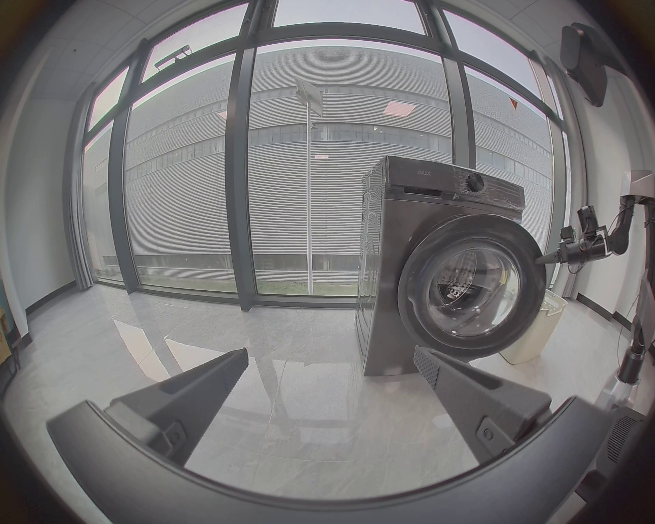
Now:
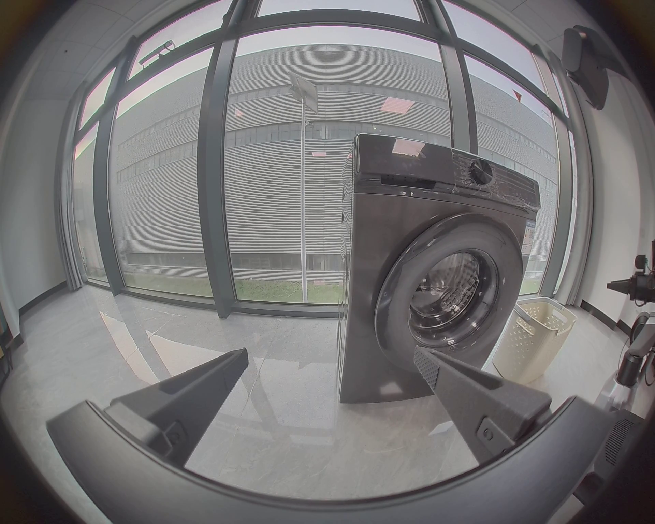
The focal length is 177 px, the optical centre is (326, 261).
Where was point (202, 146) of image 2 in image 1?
[230, 150]
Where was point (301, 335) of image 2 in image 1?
[321, 324]
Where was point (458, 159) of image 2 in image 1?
[458, 173]
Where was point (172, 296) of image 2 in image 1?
[192, 292]
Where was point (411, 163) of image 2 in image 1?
[425, 177]
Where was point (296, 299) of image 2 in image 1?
[314, 292]
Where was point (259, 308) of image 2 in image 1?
[279, 301]
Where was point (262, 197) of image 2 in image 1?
[285, 198]
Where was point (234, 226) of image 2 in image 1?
[257, 225]
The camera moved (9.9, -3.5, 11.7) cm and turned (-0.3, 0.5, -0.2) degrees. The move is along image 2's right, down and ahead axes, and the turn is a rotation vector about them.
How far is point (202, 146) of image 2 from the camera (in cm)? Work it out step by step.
Same point in image 1: (230, 150)
Lens distortion: too large to triangulate
Depth: about 72.4 cm
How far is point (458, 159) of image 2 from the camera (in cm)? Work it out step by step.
Same point in image 1: (458, 173)
Lens distortion: too large to triangulate
Depth: about 29.6 cm
